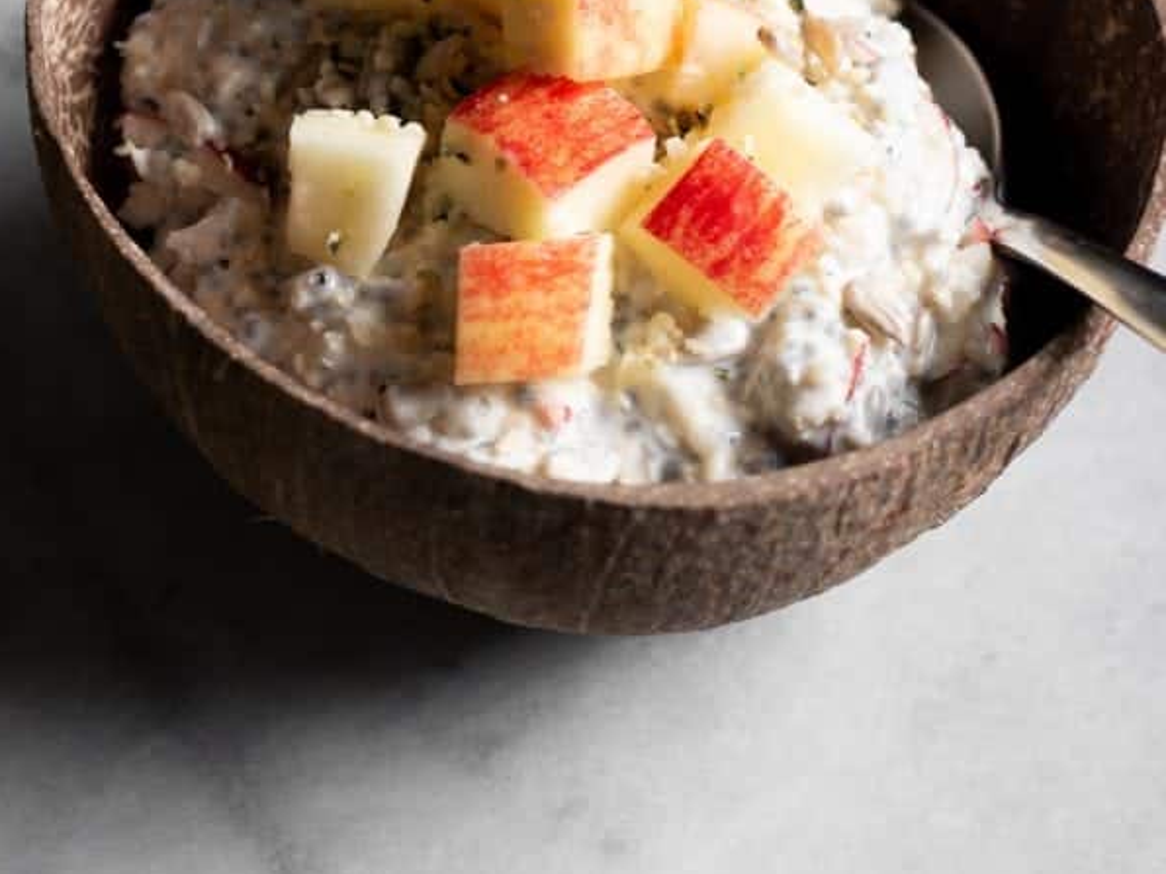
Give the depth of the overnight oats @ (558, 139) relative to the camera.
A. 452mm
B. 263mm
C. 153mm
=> A
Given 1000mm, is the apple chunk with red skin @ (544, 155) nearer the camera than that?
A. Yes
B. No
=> A
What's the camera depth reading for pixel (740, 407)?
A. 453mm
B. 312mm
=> A
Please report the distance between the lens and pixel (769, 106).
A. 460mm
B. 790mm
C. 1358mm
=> A
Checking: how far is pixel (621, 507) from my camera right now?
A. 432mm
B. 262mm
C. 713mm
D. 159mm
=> A
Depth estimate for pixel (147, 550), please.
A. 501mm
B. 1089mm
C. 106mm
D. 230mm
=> A
